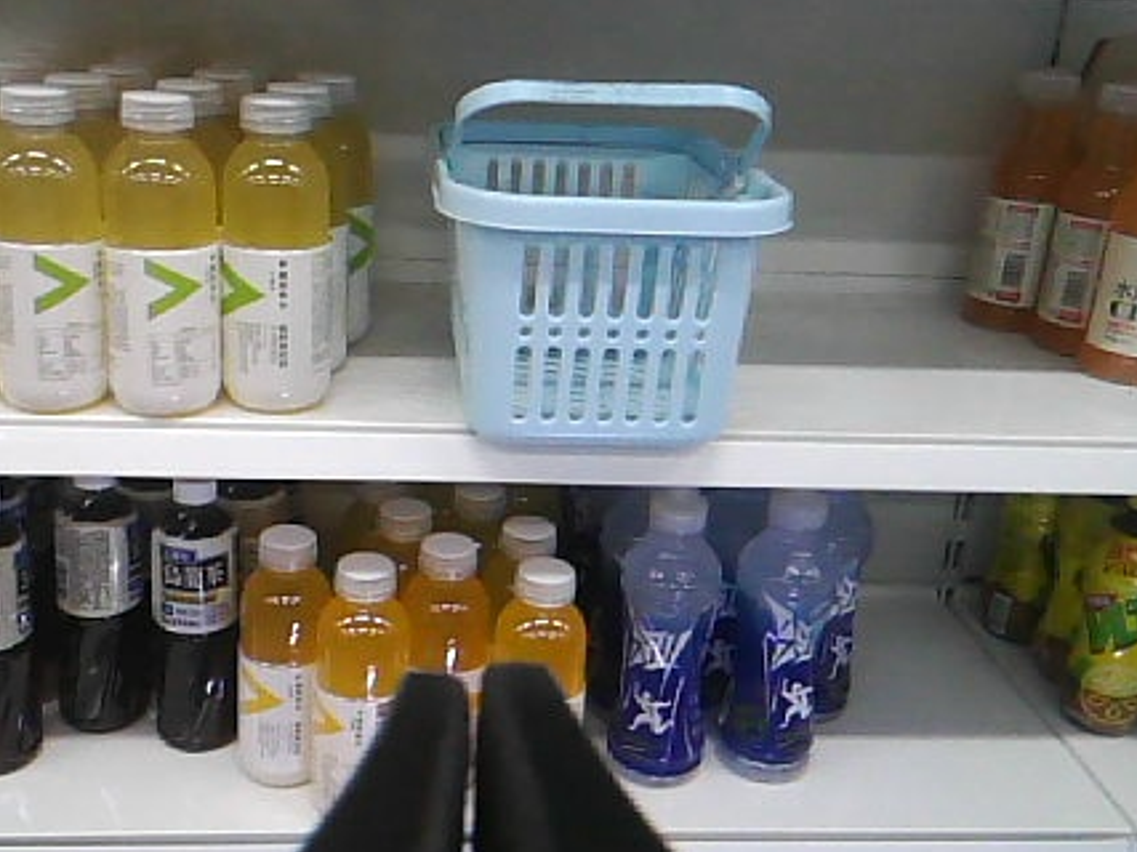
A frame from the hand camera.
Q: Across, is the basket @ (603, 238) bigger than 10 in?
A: no
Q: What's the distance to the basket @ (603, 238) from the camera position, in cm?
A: 71.7 cm
